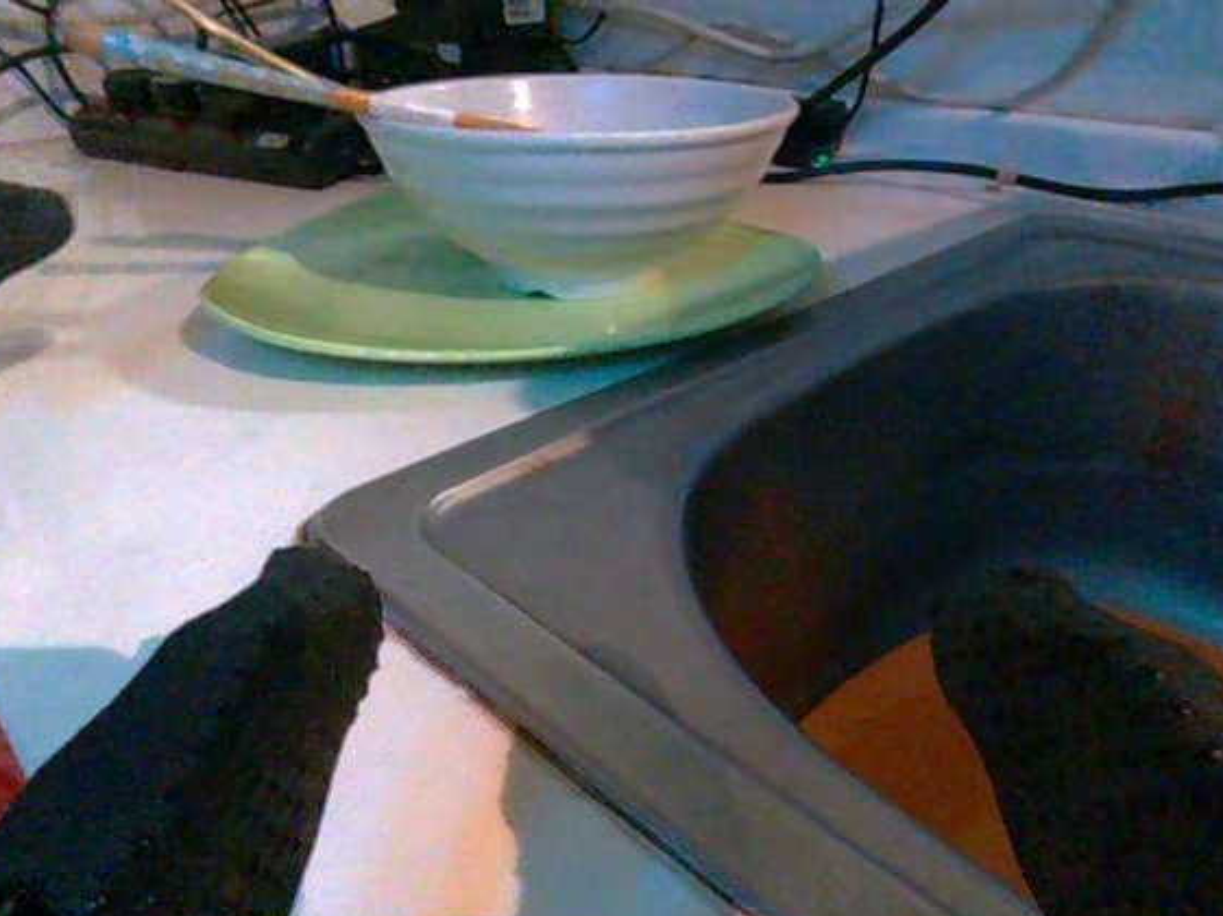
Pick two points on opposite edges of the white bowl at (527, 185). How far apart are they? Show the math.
Physical size ~ 12.1 cm
Endpoints: (400, 185), (753, 185)
Size in the image = 753 - 400 = 353 px
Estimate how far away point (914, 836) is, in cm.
13.4
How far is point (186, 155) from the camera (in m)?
0.554
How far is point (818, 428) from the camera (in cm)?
29.4
